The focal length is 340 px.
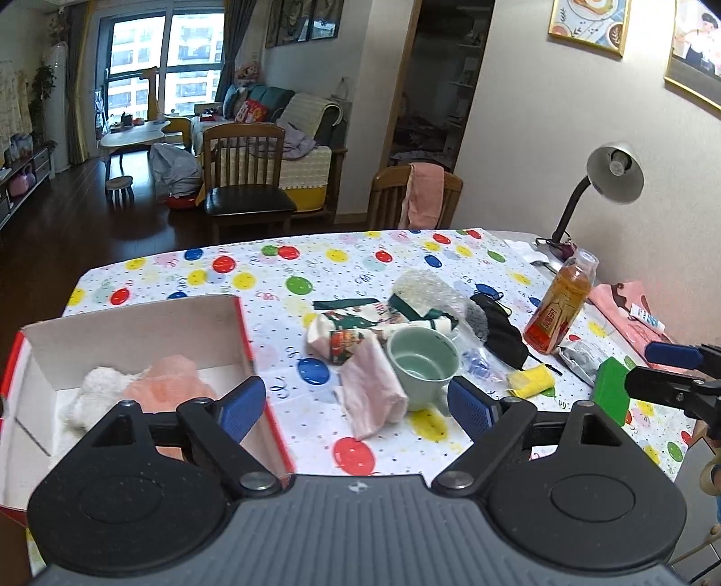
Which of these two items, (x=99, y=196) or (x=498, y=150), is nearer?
(x=498, y=150)

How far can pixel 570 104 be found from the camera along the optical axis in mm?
778

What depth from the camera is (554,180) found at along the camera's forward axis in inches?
36.15

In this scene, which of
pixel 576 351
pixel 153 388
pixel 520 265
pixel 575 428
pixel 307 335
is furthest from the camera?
pixel 520 265

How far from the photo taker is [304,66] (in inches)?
93.63

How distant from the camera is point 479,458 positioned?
0.208 feet

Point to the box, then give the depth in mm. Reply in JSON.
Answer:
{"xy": [135, 334], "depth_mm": 309}

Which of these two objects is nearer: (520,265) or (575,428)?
(575,428)

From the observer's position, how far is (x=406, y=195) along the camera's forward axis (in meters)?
1.229

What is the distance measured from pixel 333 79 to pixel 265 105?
975 mm

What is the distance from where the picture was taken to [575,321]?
60.7cm

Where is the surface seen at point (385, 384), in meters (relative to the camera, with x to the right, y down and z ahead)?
(0.029, 0.085, 0.334)

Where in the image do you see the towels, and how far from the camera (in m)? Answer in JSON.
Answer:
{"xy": [167, 383], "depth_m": 0.260}

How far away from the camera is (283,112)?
2.298 meters

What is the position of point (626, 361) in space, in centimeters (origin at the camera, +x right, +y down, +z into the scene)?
(55.3, 12.5, 52.1)

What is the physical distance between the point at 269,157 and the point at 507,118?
1.231 meters

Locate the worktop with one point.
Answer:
(406, 266)

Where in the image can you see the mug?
(422, 368)

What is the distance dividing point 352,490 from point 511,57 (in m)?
1.373

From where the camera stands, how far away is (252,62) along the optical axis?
3470 mm

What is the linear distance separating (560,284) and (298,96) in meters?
2.418
